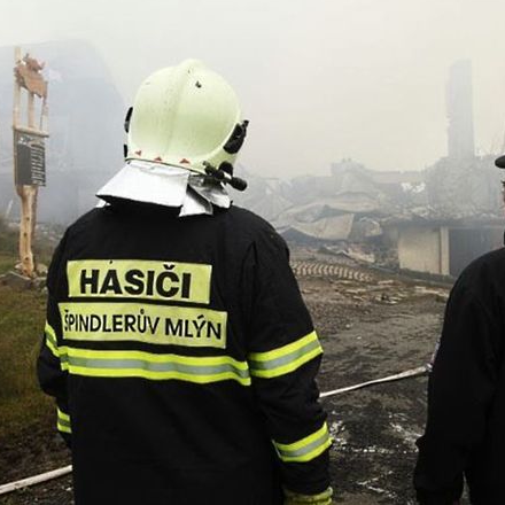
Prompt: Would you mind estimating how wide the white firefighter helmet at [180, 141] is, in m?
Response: 0.31

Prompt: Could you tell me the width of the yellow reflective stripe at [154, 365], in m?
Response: 0.06

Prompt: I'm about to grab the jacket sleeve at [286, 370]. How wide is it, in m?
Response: 0.16

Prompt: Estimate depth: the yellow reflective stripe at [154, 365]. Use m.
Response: 1.45

